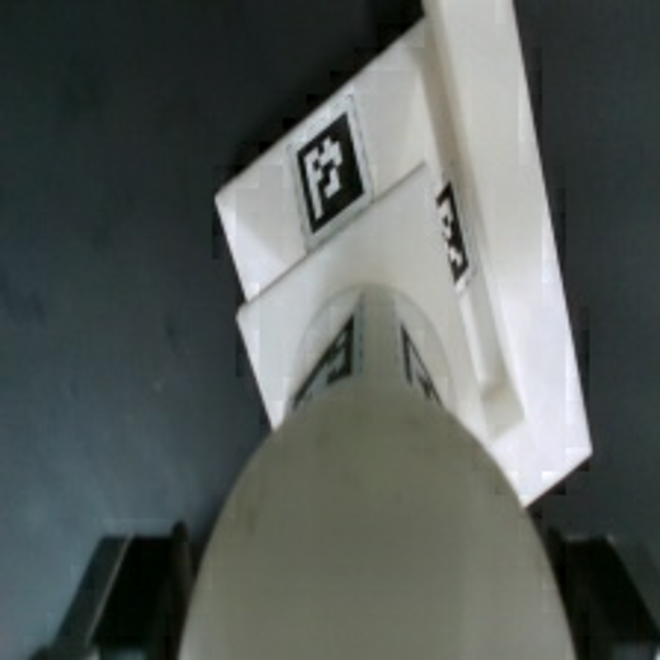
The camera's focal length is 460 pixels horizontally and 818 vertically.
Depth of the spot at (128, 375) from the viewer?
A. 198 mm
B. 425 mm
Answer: A
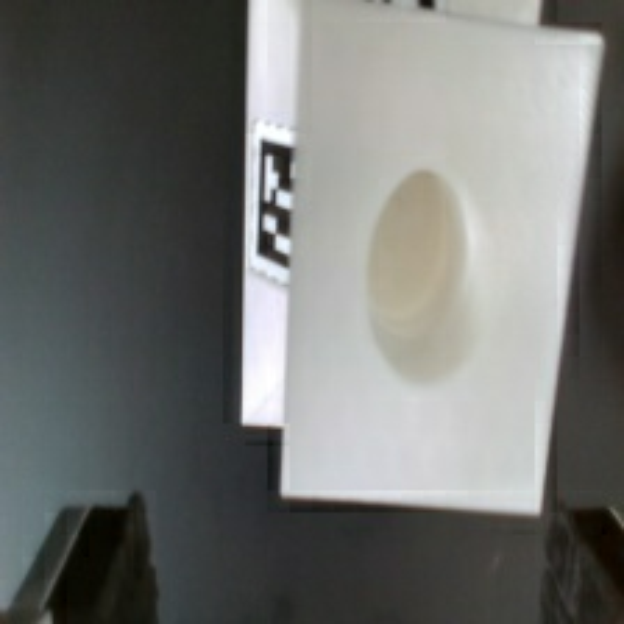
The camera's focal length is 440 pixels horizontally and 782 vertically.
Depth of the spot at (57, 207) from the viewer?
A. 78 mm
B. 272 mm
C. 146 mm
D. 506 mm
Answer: C
